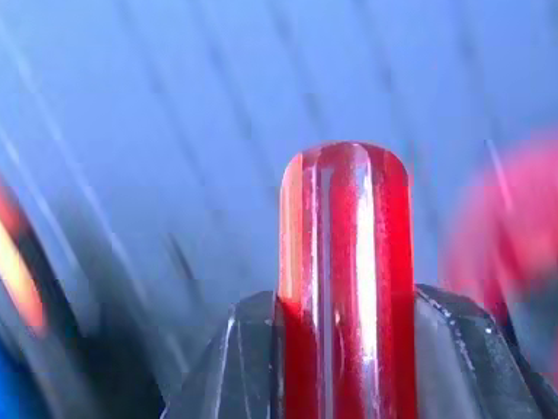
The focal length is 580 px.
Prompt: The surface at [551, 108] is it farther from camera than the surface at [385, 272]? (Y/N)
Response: Y.

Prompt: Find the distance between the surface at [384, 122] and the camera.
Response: 198 mm.

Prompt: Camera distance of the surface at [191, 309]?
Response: 261 mm.

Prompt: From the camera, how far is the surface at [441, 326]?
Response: 82 mm.

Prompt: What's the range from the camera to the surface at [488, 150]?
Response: 187 mm.

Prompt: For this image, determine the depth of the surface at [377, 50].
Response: 191 mm.

